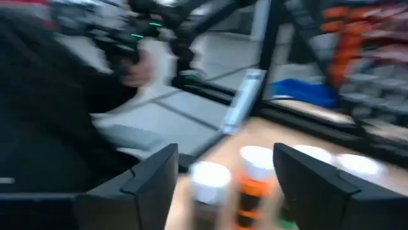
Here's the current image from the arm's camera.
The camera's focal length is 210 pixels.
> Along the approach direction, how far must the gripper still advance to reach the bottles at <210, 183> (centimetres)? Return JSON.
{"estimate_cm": 3.8}
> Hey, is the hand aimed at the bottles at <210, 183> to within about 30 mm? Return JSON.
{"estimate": false}
